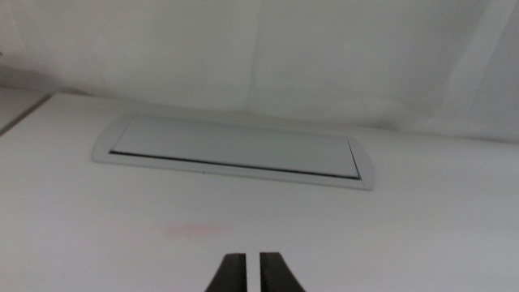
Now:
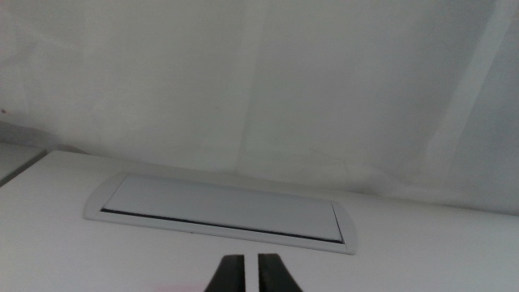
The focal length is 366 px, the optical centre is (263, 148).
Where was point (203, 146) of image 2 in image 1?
[211, 83]
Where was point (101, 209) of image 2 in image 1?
[110, 151]
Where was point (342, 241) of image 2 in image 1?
[359, 177]
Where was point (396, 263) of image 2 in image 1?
[416, 198]
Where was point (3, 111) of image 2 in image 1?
[1, 54]
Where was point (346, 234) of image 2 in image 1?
[363, 170]
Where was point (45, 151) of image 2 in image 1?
[48, 94]
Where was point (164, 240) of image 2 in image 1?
[175, 181]
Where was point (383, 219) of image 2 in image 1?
[401, 154]
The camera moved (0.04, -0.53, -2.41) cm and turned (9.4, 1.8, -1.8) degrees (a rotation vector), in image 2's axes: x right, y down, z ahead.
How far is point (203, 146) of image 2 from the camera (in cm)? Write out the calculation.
In image 1: (211, 83)
Lens distortion: small
With the camera's turn undone = (211, 83) rotated by (-9.4, -1.8, 1.8) degrees = (201, 142)
Parallax in y = 142 - 146 = -4 px, too small to triangulate
Estimated depth: about 55.7 cm
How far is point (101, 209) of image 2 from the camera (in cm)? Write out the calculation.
In image 1: (110, 151)
Lens distortion: small
With the camera's turn undone = (110, 151) rotated by (-9.4, -1.8, 1.8) degrees = (93, 207)
Parallax in x = 93 - 101 = -8 px, too small to triangulate
Estimated depth: about 43.6 cm
